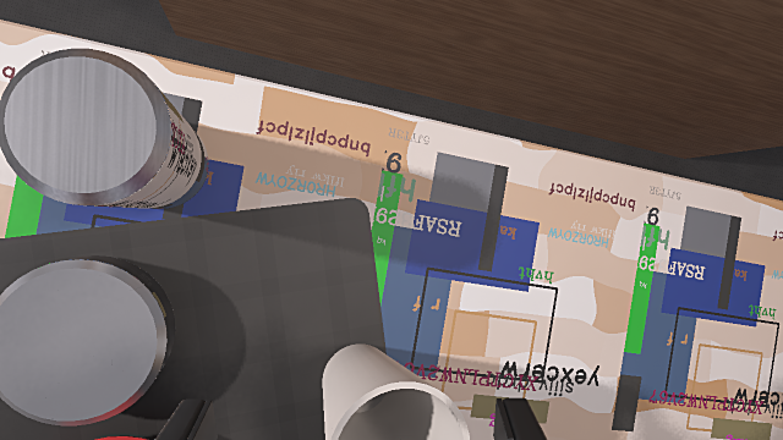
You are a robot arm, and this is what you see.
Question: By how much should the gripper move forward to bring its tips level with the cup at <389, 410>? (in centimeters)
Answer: 14.0cm

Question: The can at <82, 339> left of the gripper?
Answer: yes

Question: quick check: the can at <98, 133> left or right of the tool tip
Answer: left

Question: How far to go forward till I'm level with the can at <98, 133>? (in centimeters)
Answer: 5.7cm

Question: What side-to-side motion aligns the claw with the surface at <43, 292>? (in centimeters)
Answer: 16.2cm left

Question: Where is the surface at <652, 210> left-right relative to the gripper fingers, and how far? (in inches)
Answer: 8.0in right

